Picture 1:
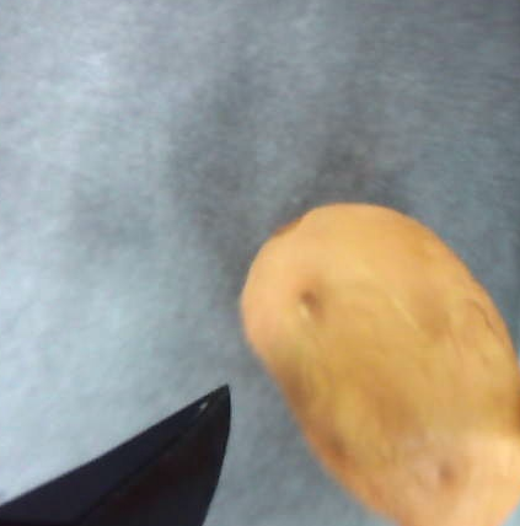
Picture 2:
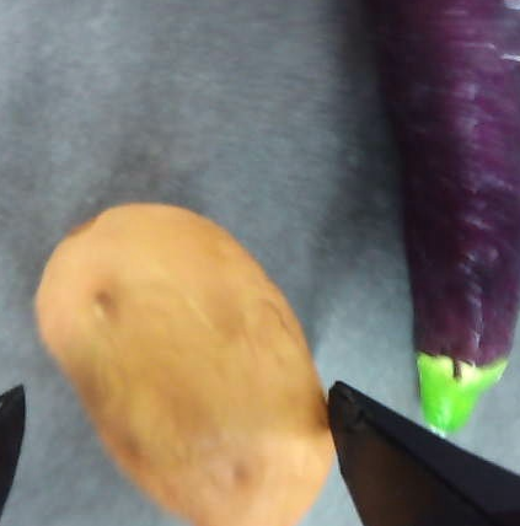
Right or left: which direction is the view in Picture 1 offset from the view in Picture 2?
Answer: left
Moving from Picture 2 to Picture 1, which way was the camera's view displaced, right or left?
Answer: left
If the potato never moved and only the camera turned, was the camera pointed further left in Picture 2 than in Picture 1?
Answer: no
